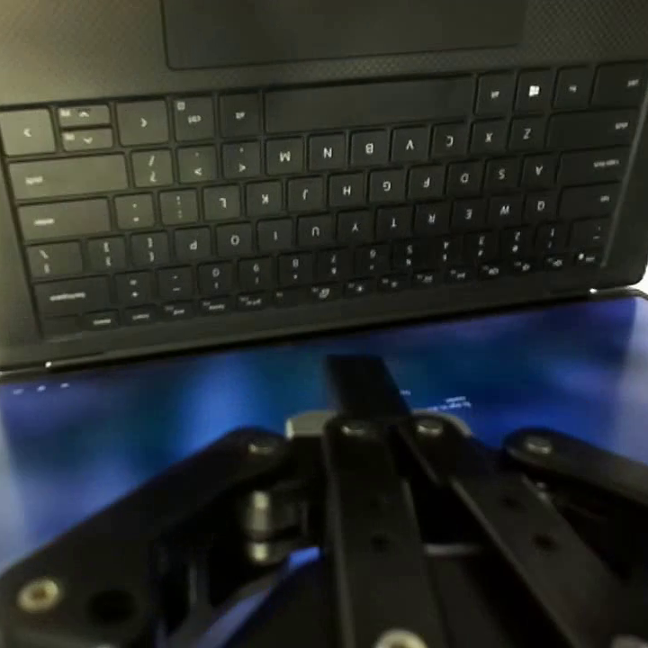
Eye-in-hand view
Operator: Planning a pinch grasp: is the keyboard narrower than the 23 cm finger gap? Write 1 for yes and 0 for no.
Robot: 1
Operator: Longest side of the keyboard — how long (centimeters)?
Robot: 28.7 cm
